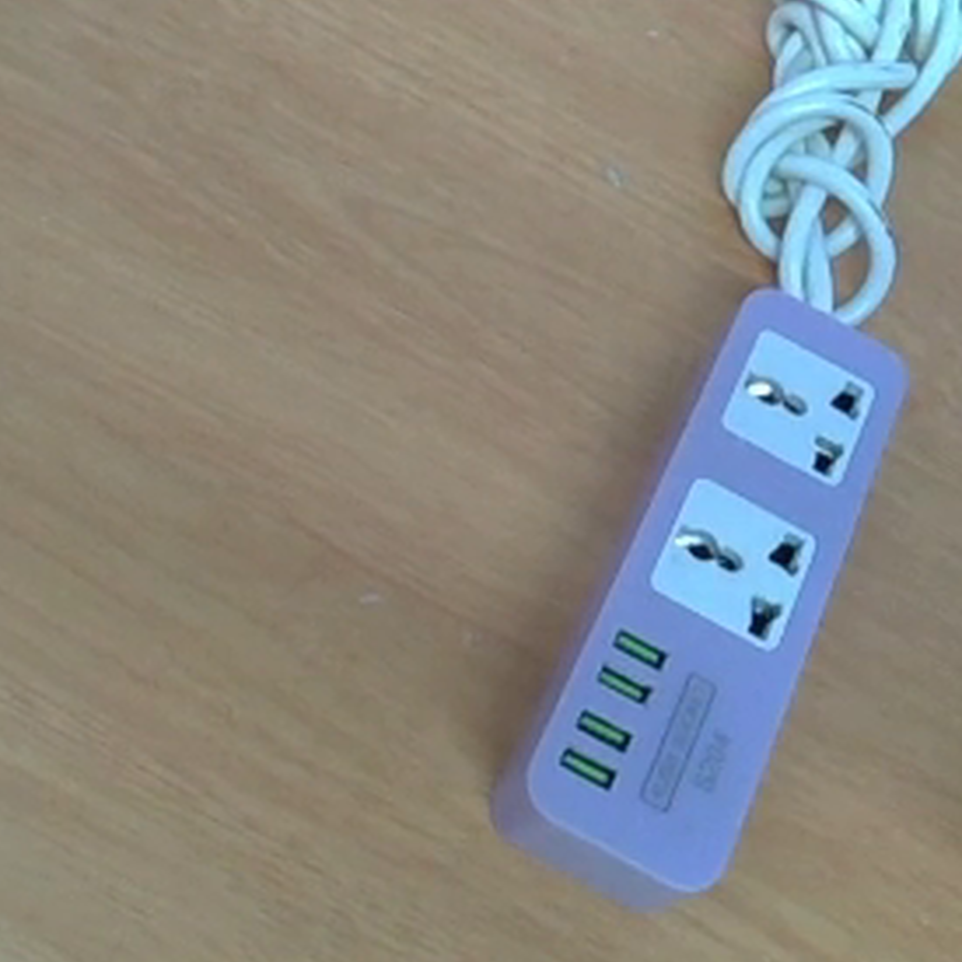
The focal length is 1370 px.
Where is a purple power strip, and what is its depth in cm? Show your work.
Pixel: (631, 785)
Opposite edges: (621, 557), (806, 649)
Span in pixels = sqrt((806 - 621)^2 + (649 - 557)^2) = 207 px
True span: about 4.9 cm
Distance from the camera = focal length * true span / span in pixels = 1370 * 4.9 / 207 = 32.4 cm
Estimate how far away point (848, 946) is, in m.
0.33
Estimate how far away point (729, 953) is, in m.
0.32
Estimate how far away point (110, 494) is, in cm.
33.7
